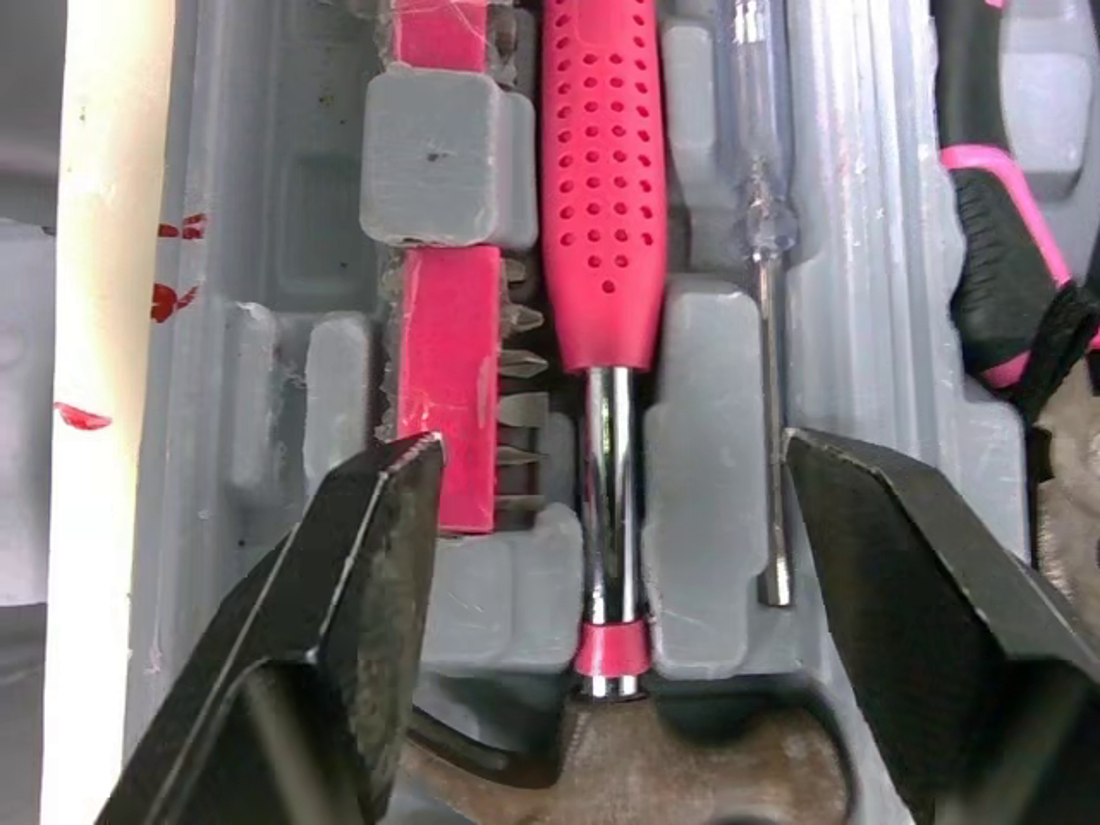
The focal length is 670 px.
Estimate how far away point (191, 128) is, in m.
0.110
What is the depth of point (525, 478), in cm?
11.2
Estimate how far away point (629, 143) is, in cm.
11.2
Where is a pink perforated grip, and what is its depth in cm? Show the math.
Location: (605, 236)
Edge pixels: (543, 184), (664, 184)
Size in pixels = 664 - 543 = 121 px
Physical size ≈ 2.0 cm
Distance from the camera = focal length × physical size / size in pixels = 670 × 2.0 / 121 = 11.1 cm
